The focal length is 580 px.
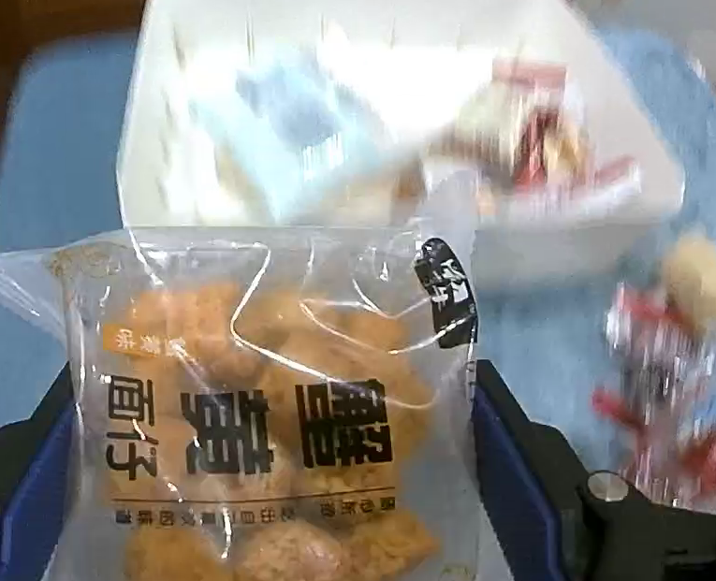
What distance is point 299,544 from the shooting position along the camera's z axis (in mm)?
90

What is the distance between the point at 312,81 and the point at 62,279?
0.966ft

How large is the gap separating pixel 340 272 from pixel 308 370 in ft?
0.068

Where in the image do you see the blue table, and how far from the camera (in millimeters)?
(51, 149), 361 millimeters

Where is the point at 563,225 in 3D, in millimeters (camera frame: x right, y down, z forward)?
(108, -31, 286)

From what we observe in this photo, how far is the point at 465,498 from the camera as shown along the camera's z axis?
0.101 m

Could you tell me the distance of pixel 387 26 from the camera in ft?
1.393

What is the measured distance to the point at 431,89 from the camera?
16.86 inches

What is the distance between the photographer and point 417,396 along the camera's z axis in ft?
0.345

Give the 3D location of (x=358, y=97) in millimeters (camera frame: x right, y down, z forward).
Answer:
(2, -123, 355)

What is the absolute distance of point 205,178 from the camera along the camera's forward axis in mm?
360

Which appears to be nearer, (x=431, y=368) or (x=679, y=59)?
(x=431, y=368)

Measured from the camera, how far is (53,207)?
336 millimetres

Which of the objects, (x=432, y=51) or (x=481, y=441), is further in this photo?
(x=432, y=51)

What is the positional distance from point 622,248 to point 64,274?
31.4 cm

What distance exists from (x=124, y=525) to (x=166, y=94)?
325mm

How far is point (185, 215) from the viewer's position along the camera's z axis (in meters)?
0.341

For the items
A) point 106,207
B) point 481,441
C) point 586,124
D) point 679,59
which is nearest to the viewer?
point 481,441
